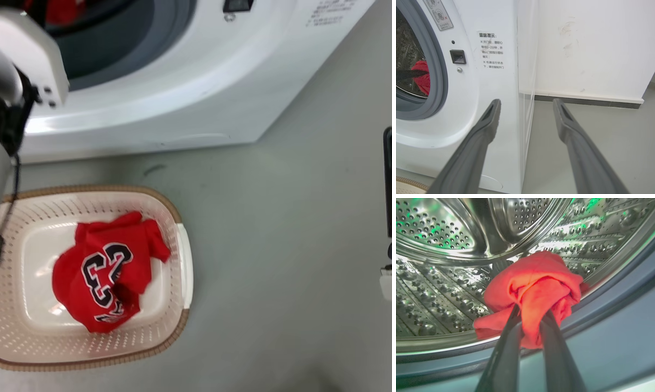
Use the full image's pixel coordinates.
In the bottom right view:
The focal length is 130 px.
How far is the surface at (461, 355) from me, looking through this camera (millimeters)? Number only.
152
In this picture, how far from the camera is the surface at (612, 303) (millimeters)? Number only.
135
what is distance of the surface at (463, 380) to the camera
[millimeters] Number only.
141
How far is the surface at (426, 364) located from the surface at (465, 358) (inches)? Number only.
1.5
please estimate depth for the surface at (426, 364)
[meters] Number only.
0.141
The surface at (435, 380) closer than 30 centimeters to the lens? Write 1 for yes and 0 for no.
1
